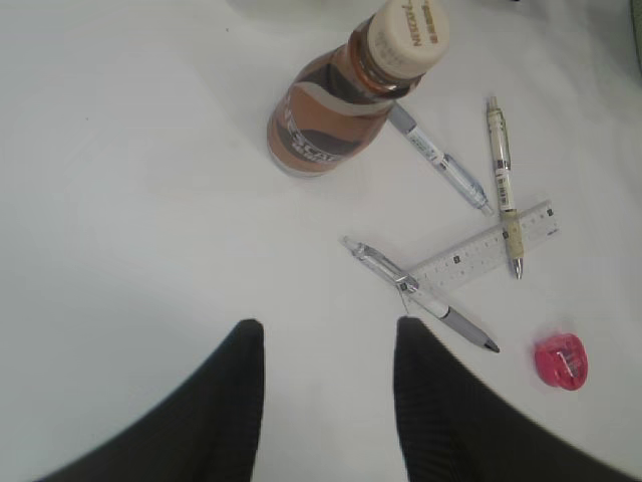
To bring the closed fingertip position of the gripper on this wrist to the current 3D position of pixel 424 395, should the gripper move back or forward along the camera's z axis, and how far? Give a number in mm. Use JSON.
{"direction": "back", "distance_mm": 29}

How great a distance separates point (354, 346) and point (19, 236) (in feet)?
0.728

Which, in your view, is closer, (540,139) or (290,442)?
(290,442)

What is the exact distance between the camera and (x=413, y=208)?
37.9cm

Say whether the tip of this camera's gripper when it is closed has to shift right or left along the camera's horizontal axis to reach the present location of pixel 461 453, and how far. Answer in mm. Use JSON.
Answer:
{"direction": "right", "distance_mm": 17}

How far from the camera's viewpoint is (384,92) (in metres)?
0.223

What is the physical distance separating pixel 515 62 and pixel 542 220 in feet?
0.457

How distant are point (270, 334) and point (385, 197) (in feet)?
0.433

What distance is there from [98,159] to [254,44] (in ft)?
0.437

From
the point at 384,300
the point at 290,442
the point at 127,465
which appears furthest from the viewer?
the point at 384,300

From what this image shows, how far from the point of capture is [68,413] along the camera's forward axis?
0.286 meters

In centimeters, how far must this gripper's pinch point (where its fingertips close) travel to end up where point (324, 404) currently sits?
23.4

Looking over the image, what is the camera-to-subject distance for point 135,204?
312mm

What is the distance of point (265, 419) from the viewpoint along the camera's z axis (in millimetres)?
322

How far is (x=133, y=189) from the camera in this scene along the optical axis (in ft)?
1.027

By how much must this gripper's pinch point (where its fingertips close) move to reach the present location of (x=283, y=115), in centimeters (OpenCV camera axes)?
(-2.5, -9.7, 17.5)

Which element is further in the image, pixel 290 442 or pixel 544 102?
pixel 544 102

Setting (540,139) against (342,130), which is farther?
(540,139)

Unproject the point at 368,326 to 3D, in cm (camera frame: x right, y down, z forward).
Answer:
(3.3, 7.4, 35.4)

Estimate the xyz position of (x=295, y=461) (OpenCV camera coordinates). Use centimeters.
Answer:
(-1.7, 15.5, 32.5)

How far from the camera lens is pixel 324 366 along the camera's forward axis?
340 mm

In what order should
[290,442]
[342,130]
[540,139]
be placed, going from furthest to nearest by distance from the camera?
[540,139] → [290,442] → [342,130]

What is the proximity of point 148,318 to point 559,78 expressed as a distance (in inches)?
15.56

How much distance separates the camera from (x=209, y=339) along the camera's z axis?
31.6 centimetres

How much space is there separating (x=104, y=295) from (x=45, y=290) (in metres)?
0.032

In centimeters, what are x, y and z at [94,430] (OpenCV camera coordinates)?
(-13.2, 11.9, 28.9)

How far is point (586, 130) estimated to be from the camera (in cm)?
44.8
